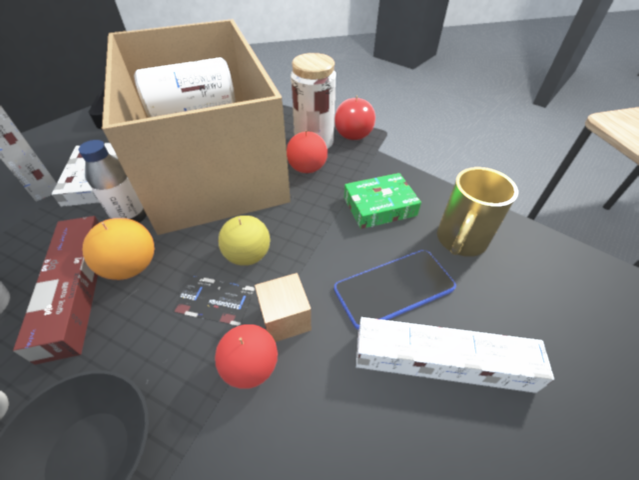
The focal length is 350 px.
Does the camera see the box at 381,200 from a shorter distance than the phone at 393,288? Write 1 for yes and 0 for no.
0
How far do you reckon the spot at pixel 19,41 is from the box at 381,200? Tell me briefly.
Roughly 59.1 inches.
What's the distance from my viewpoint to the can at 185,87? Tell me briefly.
I'd say 18.5 inches.
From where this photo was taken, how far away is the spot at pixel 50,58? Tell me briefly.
I'd say 51.9 inches.
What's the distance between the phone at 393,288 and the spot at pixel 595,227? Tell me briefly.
Roughly 55.2 inches.
